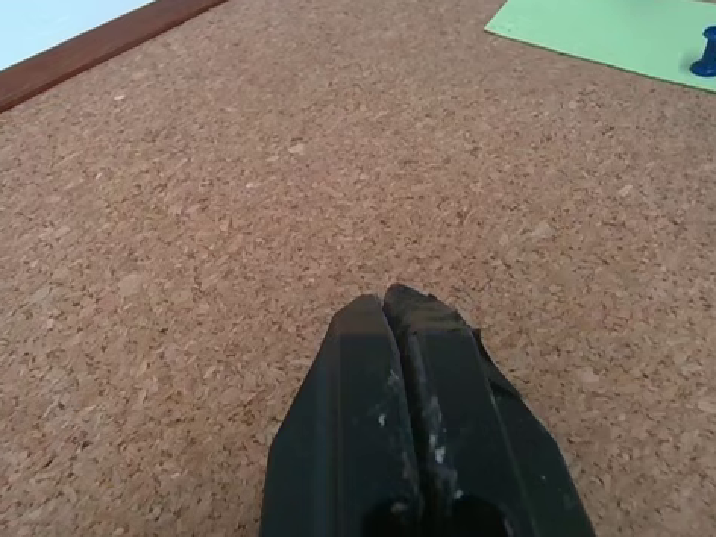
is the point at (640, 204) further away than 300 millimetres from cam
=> no
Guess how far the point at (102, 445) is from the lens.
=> 9.6 centimetres
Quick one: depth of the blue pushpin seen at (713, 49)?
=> 16.9 centimetres
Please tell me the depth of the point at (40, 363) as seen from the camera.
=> 10.6 centimetres
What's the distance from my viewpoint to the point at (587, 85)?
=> 16.8 centimetres
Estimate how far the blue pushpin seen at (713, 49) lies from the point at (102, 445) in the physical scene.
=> 18.4 centimetres
